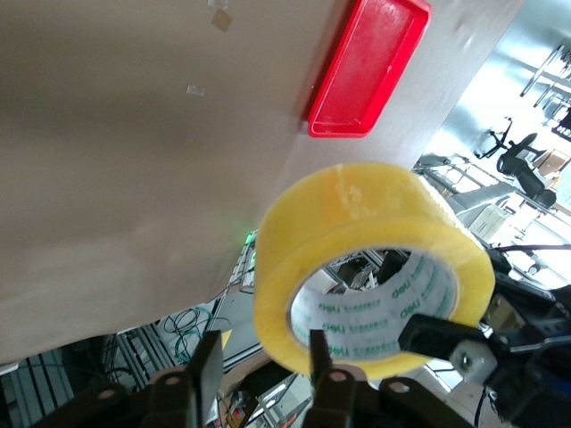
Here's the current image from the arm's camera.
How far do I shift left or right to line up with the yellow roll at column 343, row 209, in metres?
Maybe 0.040m to the right.

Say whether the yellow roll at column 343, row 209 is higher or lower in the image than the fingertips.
In the image, the yellow roll at column 343, row 209 appears higher than the fingertips.

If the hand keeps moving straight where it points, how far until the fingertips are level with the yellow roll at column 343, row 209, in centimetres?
Around 2.5cm forward.

